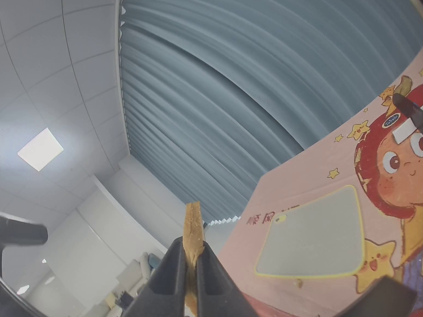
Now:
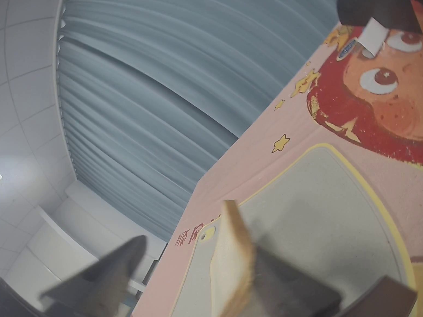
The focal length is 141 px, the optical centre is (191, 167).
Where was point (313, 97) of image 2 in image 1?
[359, 149]
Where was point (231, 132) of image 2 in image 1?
[289, 133]
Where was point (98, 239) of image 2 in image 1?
[143, 208]
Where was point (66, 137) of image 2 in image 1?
[124, 115]
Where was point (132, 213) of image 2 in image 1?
[178, 189]
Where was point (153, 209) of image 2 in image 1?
[200, 188]
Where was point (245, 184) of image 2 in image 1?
[308, 192]
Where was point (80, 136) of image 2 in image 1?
[140, 116]
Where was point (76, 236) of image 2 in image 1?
[123, 203]
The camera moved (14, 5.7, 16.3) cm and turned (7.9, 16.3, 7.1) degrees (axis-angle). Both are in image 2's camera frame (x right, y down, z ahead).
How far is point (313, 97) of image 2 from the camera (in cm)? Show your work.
Same point in image 1: (359, 149)
Lens distortion: too large to triangulate
Estimated depth ≈ 16.7 cm
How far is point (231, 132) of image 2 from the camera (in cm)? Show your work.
Same point in image 1: (289, 133)
Lens distortion: too large to triangulate
Estimated depth ≈ 92.7 cm
